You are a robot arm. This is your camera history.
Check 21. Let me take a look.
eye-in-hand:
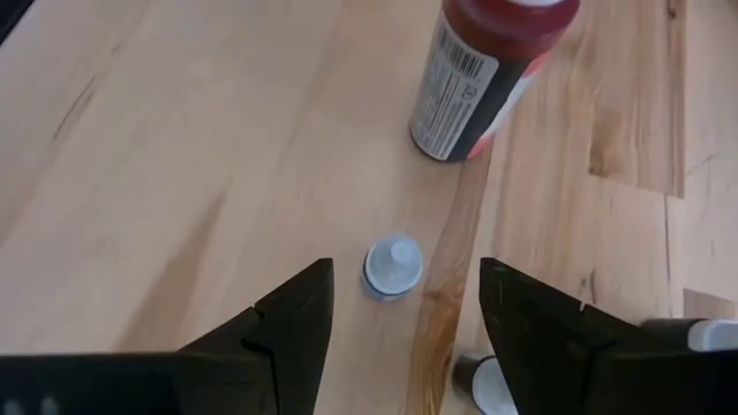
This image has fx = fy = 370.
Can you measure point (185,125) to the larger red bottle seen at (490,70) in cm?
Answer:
Approximately 12.7 cm
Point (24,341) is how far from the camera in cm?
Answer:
Approximately 13.0 cm
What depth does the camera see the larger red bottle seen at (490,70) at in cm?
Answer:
Approximately 10.3 cm
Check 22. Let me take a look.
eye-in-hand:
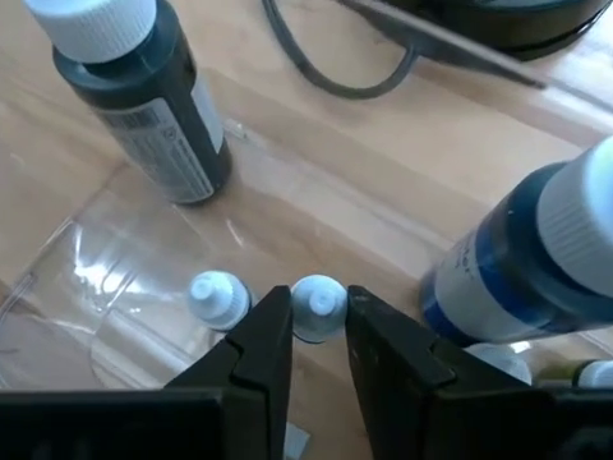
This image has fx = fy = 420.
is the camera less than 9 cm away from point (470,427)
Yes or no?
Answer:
Yes
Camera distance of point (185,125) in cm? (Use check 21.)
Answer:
Approximately 15.9 cm
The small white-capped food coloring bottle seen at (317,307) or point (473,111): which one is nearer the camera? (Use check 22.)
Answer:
The small white-capped food coloring bottle seen at (317,307)
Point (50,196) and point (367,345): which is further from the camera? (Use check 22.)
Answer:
Point (50,196)
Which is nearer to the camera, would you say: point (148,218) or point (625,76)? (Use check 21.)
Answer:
Point (148,218)
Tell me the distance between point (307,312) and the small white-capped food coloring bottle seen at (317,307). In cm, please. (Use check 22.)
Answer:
Approximately 0.3 cm
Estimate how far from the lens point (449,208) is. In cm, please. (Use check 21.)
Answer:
Approximately 15.5 cm
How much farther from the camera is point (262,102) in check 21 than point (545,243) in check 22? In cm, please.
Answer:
7.8 cm
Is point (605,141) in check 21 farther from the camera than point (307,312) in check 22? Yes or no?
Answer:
Yes
